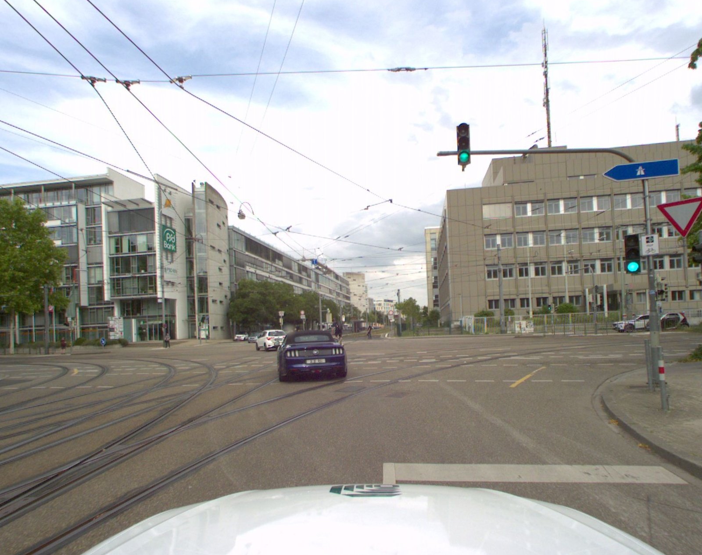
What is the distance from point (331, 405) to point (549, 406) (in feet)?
12.6

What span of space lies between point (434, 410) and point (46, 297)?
4853cm

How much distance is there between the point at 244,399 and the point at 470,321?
44.0 m

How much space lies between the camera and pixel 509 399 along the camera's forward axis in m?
7.80

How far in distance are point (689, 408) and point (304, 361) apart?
7.74 meters

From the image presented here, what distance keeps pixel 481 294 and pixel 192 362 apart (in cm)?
5215

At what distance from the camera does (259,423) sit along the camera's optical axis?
6323 mm

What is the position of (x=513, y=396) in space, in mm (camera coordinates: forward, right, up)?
(8141, 3229, -2320)

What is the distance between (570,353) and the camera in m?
16.1

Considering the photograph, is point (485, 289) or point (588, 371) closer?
point (588, 371)

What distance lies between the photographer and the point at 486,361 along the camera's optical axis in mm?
14307

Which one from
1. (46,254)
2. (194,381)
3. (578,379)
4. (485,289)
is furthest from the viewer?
(485,289)

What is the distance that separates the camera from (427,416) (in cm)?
650

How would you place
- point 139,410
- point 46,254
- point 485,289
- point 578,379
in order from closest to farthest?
point 139,410 → point 578,379 → point 46,254 → point 485,289

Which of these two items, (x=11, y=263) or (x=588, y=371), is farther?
(x=11, y=263)

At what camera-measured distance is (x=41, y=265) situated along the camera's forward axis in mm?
41748

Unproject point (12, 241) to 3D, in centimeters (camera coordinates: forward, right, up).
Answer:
(4238, -3264, 329)

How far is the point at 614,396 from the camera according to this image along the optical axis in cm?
741

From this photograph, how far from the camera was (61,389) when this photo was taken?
1171 cm

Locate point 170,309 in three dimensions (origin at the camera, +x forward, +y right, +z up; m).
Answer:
(66.43, -27.82, -5.06)

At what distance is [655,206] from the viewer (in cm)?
875

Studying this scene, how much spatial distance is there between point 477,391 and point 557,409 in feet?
7.03

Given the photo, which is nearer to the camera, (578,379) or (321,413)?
(321,413)
